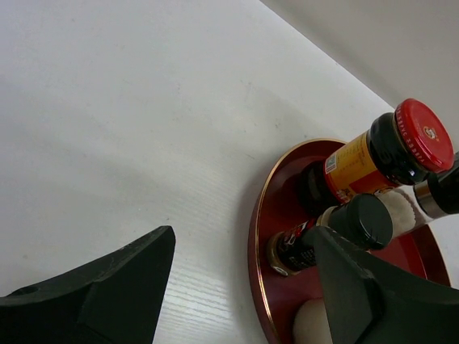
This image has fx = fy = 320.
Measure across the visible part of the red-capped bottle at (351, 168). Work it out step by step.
Physical size ~ 14.3 cm
Opposite edges: (298, 193), (443, 127)
Size in pixels = sqrt((443 - 298)**2 + (193 - 127)**2) = 159 px
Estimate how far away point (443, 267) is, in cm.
40.8
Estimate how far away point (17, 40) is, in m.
0.235
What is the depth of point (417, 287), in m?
0.076
